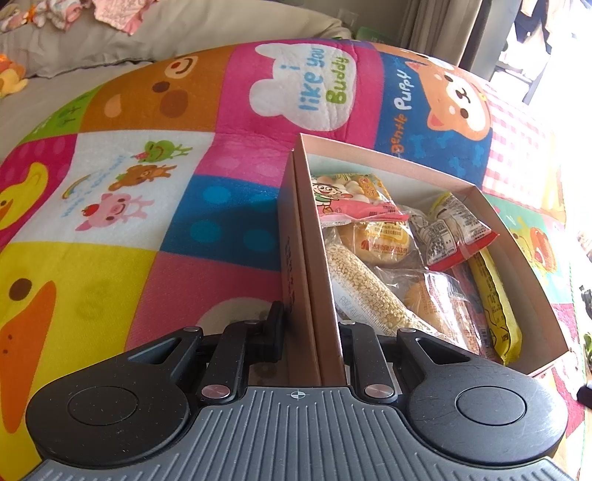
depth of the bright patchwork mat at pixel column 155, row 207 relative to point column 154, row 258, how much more about 3.5 centimeters
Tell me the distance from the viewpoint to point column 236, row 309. about 15.1 centimeters
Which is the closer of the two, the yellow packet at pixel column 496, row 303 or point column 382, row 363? point column 382, row 363
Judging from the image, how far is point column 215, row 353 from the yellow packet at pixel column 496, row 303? about 19.8 centimeters
